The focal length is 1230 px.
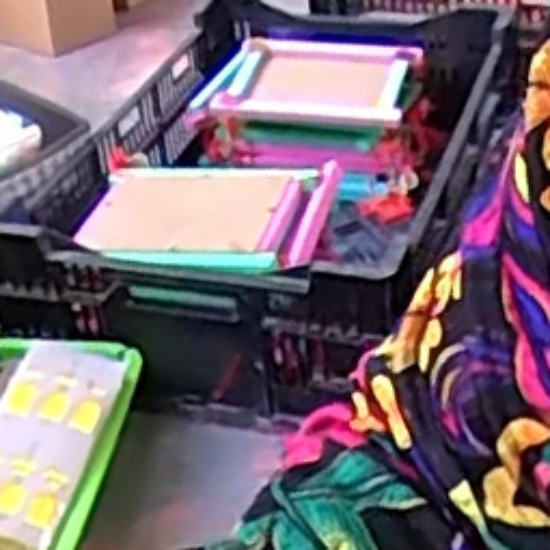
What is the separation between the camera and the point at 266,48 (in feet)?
4.985

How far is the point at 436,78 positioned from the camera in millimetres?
1527

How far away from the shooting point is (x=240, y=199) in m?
1.244

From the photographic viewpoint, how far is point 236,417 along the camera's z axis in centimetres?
117.3

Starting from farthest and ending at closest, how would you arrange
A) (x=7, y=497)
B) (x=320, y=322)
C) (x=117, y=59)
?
(x=117, y=59), (x=320, y=322), (x=7, y=497)

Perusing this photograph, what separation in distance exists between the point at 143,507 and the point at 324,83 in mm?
596

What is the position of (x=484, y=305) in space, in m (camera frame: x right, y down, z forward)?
(0.050, 0.007, 0.301)

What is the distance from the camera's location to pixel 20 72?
6.464 feet

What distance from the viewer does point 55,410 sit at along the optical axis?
1.045 metres

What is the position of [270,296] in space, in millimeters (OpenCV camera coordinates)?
(-4, 18, 1090)

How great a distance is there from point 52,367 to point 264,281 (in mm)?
202

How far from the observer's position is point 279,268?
1.109 meters

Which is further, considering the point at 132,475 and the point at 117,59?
the point at 117,59

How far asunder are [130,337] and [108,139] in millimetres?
276

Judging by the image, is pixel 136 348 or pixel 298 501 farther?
pixel 136 348

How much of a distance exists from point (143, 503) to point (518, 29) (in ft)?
2.431

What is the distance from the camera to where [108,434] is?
1.046 meters

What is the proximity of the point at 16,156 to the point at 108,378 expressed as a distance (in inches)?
12.51

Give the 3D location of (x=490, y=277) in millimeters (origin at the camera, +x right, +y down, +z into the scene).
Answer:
(52, 0, 301)

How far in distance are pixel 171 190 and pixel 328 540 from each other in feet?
3.031

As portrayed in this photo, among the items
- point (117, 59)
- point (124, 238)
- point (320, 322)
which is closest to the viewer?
point (320, 322)

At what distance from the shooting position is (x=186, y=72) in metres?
1.515

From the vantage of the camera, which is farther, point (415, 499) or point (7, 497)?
point (7, 497)
